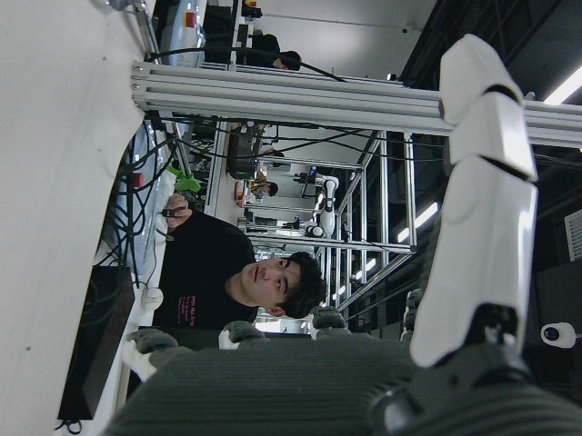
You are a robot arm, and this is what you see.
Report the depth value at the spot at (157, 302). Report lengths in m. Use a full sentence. From the lens, the spot at (157, 302) is about 1.083 m away.
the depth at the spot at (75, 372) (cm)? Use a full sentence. In camera coordinates, the spot at (75, 372) has a depth of 54.7 cm.
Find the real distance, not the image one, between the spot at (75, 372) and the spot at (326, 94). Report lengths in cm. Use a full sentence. distance from the spot at (75, 372) to the spot at (326, 94) is roughly 51.3 cm
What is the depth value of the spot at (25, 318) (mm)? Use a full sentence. The range from the camera to the spot at (25, 318) is 383 mm.
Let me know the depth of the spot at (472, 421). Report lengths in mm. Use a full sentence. The z-distance from the camera to the spot at (472, 421) is 70 mm.
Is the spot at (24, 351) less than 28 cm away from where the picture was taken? no
